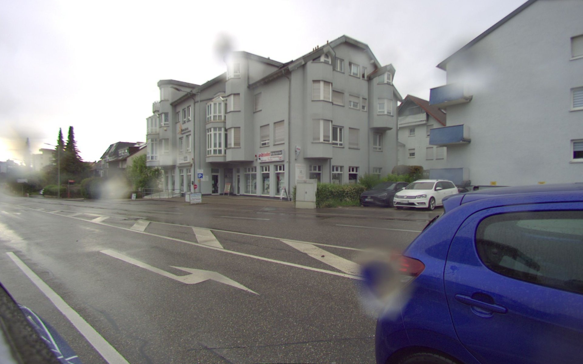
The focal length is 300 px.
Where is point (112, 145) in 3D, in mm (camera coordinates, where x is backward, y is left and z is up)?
(-75512, 43411, 8593)

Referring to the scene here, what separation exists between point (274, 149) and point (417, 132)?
2382 centimetres

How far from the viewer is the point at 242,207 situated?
62.6 ft

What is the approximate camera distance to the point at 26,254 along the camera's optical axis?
6789mm

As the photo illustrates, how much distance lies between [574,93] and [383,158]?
1440cm

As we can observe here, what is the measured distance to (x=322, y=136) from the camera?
2231 centimetres

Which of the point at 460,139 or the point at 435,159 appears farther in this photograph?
the point at 435,159

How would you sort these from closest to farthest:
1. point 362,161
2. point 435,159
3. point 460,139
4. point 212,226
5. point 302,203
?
1. point 212,226
2. point 302,203
3. point 460,139
4. point 362,161
5. point 435,159

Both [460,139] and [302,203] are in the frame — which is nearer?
[302,203]

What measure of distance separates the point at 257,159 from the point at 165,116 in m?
14.3

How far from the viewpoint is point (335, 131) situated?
26900 millimetres

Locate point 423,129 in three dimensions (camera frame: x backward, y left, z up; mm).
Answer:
(-38379, -17332, 6272)

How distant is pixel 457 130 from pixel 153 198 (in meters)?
29.9

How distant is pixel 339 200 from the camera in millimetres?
17894

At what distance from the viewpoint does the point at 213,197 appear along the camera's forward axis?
94.8 ft

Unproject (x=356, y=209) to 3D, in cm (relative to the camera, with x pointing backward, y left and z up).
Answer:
(-1565, -361, -143)

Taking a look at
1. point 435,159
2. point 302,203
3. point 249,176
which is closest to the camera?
point 302,203

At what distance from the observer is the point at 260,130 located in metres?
25.4

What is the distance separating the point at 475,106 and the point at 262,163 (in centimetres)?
1538

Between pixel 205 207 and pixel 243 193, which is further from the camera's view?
pixel 243 193

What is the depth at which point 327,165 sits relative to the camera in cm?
2416

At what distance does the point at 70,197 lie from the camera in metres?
47.2

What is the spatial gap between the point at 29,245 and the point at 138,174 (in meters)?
34.7
